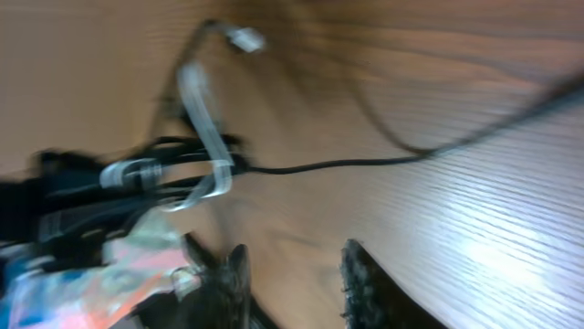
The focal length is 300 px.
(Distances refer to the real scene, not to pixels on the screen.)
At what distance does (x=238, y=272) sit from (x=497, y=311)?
19.8 cm

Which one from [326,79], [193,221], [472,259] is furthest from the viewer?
[193,221]

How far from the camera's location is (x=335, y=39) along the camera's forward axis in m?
0.237

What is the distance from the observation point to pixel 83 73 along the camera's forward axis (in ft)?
2.569

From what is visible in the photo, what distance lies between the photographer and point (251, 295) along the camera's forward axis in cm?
51.4

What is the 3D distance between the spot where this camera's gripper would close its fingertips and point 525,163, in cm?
14.9

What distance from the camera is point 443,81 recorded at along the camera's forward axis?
0.183m

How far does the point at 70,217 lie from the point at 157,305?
0.339 meters

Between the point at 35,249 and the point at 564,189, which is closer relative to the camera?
the point at 564,189

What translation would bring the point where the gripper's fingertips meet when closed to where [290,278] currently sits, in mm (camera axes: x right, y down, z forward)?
(2, 118, 298)

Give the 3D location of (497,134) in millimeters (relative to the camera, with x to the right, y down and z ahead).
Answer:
(118, -16, 167)

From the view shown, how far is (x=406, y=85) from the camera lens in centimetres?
20.1

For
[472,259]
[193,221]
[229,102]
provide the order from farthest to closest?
[193,221] → [229,102] → [472,259]

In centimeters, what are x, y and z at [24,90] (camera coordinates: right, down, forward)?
(-65.1, -17.8, 72.1)

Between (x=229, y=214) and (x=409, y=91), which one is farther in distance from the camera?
(x=229, y=214)

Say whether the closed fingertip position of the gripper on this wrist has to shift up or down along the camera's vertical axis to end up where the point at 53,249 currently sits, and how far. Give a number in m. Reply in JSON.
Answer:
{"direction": "down", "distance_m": 0.028}

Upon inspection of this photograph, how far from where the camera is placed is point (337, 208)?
11.30 inches

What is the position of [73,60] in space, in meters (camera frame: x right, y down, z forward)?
(-0.562, -0.267, 0.764)

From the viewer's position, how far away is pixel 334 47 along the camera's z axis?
0.787 feet

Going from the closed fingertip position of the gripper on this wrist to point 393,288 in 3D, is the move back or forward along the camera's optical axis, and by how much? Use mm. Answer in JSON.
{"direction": "back", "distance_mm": 29}

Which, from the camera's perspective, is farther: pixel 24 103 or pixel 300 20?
pixel 24 103

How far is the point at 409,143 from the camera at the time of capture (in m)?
0.211

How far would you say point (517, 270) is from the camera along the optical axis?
0.177 m

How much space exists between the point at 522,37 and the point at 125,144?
97.0 centimetres

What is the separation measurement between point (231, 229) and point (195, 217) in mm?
177

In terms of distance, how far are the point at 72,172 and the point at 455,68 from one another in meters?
0.277

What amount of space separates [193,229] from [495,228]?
0.623 meters
